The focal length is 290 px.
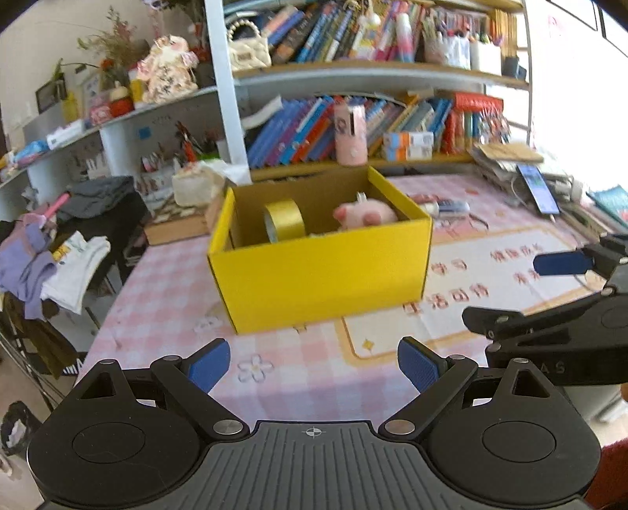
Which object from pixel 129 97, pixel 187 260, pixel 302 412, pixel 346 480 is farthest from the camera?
pixel 129 97

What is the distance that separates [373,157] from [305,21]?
0.449 m

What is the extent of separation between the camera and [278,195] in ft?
1.528

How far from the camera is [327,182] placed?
467mm

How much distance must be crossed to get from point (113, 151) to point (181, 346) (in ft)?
2.472

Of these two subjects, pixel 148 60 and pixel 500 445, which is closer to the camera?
pixel 500 445

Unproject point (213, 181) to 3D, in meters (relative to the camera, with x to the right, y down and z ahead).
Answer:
(-0.212, -0.186, 0.562)

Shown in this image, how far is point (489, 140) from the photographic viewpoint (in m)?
0.751

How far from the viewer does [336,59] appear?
2.129 feet

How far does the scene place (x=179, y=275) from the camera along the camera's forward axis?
1.532ft

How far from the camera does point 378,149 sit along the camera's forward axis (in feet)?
2.617

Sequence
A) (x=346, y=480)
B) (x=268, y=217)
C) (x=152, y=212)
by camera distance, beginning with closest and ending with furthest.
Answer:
(x=346, y=480) → (x=268, y=217) → (x=152, y=212)

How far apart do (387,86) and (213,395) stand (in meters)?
0.997

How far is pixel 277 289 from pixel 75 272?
516 millimetres

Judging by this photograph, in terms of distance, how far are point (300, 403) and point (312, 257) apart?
5.77 inches

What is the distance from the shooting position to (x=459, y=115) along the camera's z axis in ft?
2.599

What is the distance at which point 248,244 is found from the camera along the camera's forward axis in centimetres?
50.7

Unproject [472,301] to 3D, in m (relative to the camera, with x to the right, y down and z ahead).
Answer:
(0.210, 0.041, 0.352)

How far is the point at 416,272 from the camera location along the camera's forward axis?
1.096 ft

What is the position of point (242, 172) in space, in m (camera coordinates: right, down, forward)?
(-0.159, -0.216, 0.599)

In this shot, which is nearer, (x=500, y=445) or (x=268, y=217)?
(x=500, y=445)

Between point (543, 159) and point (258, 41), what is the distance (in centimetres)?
80.3

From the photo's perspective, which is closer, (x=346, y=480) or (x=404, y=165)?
(x=346, y=480)
